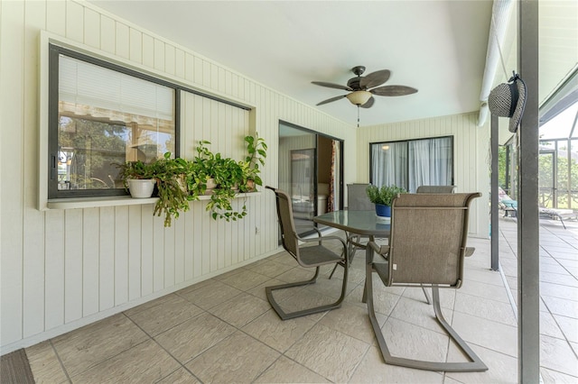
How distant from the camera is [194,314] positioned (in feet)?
6.77

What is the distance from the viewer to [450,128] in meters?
4.91

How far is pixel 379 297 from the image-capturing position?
235cm

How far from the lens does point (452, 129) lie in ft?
16.1

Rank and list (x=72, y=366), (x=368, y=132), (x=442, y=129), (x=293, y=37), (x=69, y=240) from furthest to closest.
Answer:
(x=368, y=132) → (x=442, y=129) → (x=293, y=37) → (x=69, y=240) → (x=72, y=366)

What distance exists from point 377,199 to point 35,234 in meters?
2.85

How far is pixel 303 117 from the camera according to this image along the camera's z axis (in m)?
4.27

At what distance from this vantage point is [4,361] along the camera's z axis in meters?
1.51

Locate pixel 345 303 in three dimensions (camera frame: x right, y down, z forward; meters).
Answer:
(0.54, 1.07, 2.24)

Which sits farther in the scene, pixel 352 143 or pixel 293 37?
pixel 352 143

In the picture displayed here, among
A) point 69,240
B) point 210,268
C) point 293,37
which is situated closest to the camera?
point 69,240

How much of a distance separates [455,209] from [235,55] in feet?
8.67

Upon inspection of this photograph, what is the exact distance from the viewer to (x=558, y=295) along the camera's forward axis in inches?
94.2

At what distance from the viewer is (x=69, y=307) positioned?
1819 millimetres

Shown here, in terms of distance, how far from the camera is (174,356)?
5.14 feet

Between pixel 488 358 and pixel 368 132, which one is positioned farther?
pixel 368 132

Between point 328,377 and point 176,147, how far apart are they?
7.81 ft

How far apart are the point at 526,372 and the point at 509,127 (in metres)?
1.37

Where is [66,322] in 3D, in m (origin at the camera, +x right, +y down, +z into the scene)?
(-1.73, 1.01, 1.81)

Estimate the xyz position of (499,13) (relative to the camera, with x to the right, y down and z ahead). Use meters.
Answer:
(1.55, -1.31, 1.71)

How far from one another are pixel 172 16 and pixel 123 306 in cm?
262

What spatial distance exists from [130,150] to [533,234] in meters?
3.02
